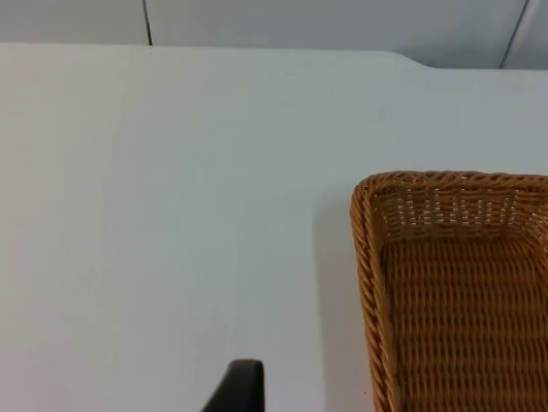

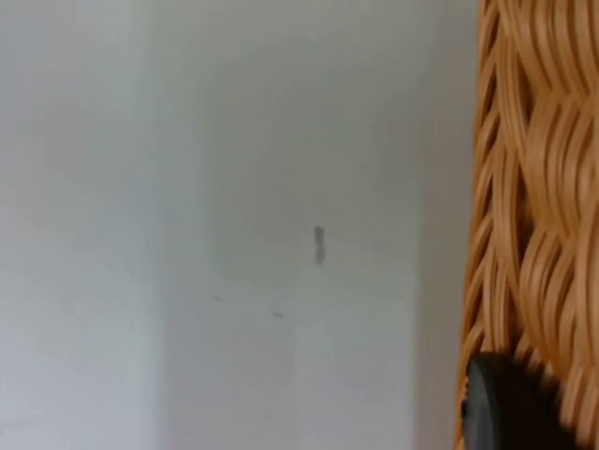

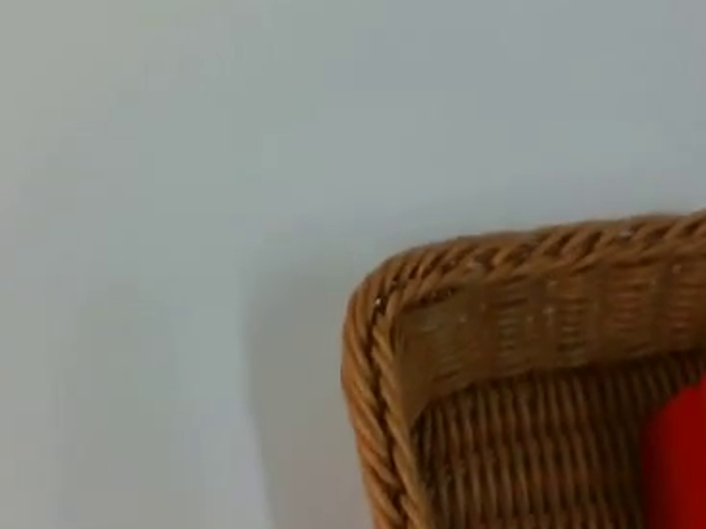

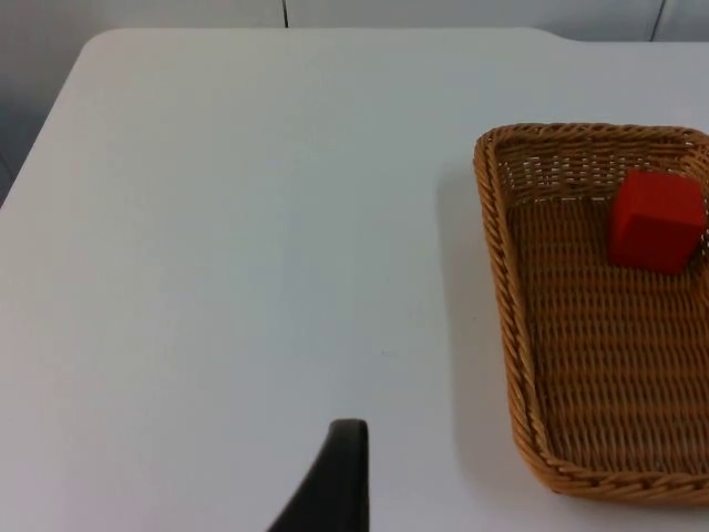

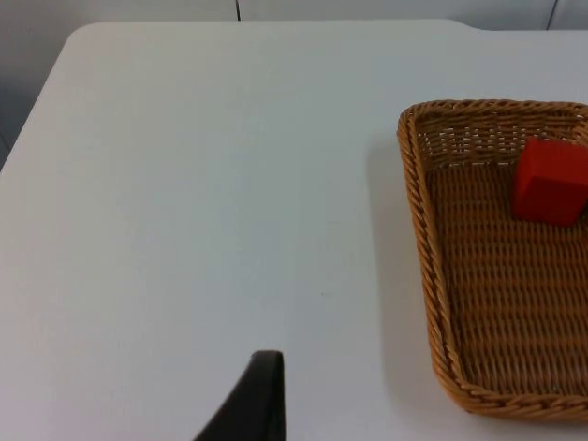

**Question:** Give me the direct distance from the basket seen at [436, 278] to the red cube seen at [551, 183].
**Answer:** Approximately 14.1 cm

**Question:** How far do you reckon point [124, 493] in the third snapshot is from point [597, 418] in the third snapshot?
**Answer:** Approximately 16.5 cm

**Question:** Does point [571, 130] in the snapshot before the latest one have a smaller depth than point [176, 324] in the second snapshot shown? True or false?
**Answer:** False

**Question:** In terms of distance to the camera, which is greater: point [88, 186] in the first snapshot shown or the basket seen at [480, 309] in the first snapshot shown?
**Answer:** Point [88, 186] in the first snapshot shown

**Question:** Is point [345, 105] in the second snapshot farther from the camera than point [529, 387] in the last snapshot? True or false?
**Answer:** False

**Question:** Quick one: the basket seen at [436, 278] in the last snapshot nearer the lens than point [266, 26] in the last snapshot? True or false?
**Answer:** True

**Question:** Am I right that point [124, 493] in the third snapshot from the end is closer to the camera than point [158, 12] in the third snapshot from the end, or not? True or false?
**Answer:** True

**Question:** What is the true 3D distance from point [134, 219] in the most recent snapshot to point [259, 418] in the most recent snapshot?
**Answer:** Approximately 43.5 cm

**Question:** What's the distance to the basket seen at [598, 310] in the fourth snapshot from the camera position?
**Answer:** Approximately 47.6 cm

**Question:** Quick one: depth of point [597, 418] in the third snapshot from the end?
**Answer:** Approximately 41.2 cm

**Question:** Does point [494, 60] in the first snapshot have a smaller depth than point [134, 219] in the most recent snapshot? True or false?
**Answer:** False

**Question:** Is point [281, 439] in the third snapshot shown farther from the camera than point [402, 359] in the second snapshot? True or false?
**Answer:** True

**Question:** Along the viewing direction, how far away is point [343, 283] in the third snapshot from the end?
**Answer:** Approximately 43.2 cm

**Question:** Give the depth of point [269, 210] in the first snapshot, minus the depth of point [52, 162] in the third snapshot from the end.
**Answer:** 11.7 cm

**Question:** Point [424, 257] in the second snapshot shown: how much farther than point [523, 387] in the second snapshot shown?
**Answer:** Approximately 8.7 cm

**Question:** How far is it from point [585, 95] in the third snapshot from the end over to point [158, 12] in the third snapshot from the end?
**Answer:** Approximately 17.2 cm

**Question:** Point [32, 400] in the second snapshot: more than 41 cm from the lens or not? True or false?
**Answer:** False

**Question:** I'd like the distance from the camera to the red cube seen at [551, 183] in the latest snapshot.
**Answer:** Approximately 46.2 cm

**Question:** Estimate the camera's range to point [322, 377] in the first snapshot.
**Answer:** Approximately 45.9 cm

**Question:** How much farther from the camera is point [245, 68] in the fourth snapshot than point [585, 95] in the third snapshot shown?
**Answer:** 21.4 cm

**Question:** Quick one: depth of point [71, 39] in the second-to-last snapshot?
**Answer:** Approximately 75.4 cm

